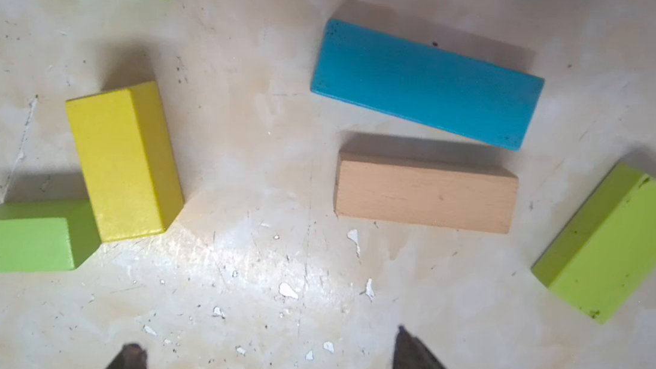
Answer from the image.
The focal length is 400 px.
### Tell me the gap between the fingertips and the light blue block at [393, 76]. Give it in cm.
approximately 11.3 centimeters

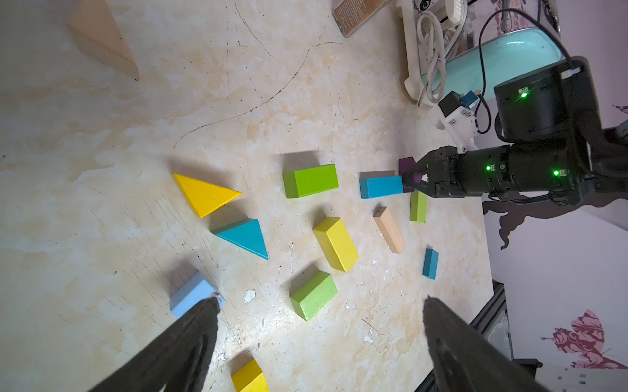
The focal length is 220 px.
### Tell me the gap between the fingertips and the light-blue block at [197, 289]. Give it in cm.
approximately 13.2 centimeters

